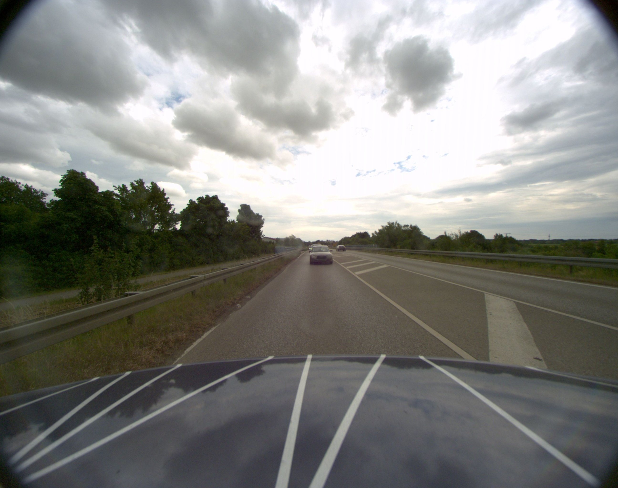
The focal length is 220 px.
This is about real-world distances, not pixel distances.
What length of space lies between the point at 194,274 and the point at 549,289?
17.9 meters

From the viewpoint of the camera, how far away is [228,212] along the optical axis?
2299 centimetres

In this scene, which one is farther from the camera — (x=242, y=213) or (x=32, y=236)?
(x=242, y=213)

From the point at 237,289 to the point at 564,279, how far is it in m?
11.7

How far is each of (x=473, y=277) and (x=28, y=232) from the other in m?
22.5

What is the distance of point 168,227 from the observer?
1989cm

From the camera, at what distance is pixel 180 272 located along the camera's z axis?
1760cm

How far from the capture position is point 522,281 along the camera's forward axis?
8070mm

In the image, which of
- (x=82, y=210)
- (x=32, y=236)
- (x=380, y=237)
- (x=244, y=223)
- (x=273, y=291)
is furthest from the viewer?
(x=380, y=237)

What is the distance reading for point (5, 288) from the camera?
34.3 feet

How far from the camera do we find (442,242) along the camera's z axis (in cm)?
1911

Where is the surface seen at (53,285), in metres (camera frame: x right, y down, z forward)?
(-14.38, 2.21, 12.16)

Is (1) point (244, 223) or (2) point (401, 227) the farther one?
(2) point (401, 227)

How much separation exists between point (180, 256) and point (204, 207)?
5416 mm

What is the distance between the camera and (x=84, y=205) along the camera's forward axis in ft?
44.5

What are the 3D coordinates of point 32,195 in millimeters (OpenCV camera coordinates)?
(-28225, -5230, 22059)

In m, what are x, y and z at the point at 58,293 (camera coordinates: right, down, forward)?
(-13.24, 2.48, 11.40)

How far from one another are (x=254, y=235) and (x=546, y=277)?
28907 mm

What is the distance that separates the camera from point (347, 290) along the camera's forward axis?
7.69 metres

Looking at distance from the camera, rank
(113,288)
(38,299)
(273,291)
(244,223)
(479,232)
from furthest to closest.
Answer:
(479,232), (244,223), (38,299), (273,291), (113,288)

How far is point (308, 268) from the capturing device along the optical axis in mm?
14493

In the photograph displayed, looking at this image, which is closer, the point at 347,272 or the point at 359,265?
the point at 347,272

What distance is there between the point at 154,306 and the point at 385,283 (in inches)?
296
